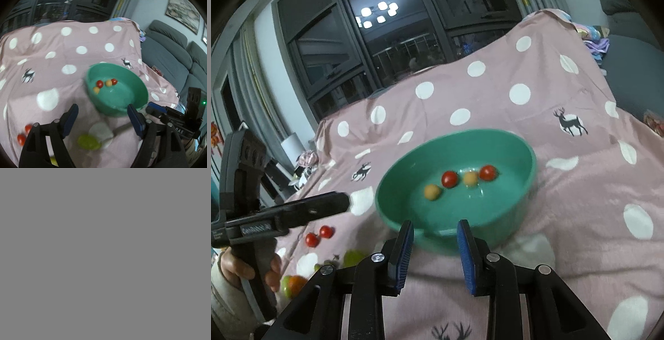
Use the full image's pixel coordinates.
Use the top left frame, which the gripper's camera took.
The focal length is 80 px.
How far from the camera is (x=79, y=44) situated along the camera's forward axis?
45.2 centimetres

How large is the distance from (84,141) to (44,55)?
0.476 m

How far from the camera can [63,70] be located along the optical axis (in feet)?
1.011

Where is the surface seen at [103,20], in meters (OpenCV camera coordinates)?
(-0.002, -1.182, 1.103)

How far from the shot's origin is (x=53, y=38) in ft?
1.159

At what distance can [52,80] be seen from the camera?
254mm

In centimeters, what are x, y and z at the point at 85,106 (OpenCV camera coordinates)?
(-4.7, 5.8, 19.7)

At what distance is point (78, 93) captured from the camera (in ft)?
0.717

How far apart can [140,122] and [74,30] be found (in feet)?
1.912

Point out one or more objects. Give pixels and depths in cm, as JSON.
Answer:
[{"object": "green bowl", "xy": [136, 82], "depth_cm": 29.7}, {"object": "grey sofa", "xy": [168, 54], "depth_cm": 57.0}, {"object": "blurred green fruit", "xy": [89, 142], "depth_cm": 13.0}]

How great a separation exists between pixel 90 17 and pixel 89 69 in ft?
5.017

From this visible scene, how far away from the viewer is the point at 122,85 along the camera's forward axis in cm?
33.3

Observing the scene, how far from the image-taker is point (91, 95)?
0.650 ft

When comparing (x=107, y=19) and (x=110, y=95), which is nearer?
(x=110, y=95)

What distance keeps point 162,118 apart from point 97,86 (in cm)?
23.0

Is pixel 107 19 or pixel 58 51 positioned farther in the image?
pixel 107 19

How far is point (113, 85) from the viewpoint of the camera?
0.326m

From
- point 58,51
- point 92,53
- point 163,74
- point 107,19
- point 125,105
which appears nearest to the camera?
point 125,105
